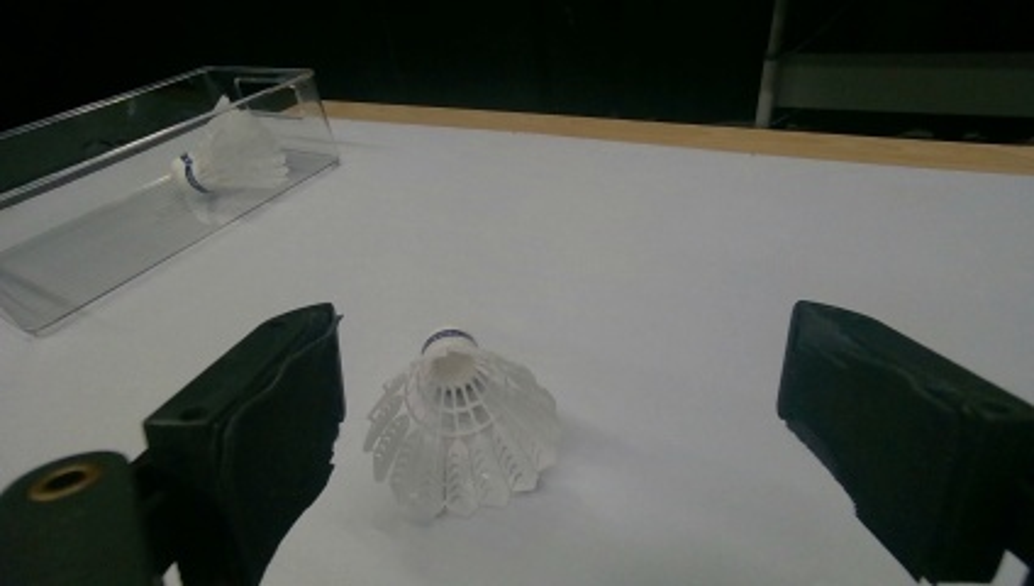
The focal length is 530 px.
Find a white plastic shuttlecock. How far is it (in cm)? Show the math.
Position in the image: (464, 423)
Endpoints: (398, 501), (525, 366)
Size in pixels = √((525 - 398)² + (501 - 366)²) = 185 px
Physical size ≈ 6.3 cm
Distance = focal length × physical size / size in pixels = 530 × 6.3 / 185 = 18.0 cm
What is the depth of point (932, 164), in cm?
37.8
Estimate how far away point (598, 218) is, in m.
0.338
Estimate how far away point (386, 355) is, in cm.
25.9
